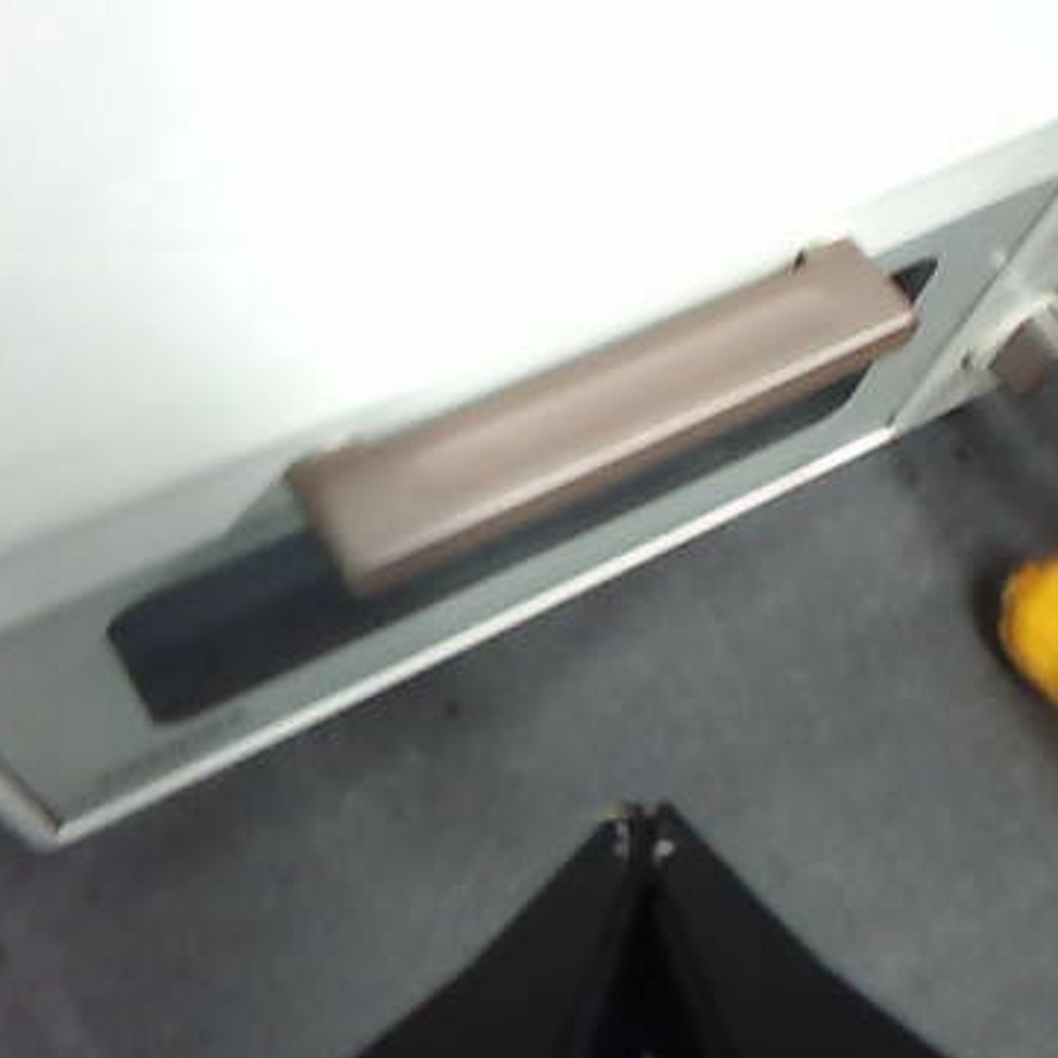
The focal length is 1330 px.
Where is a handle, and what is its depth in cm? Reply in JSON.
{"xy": [397, 505], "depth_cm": 25.2}
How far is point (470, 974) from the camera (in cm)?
9.6
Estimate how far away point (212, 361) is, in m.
0.243
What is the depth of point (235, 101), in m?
0.263
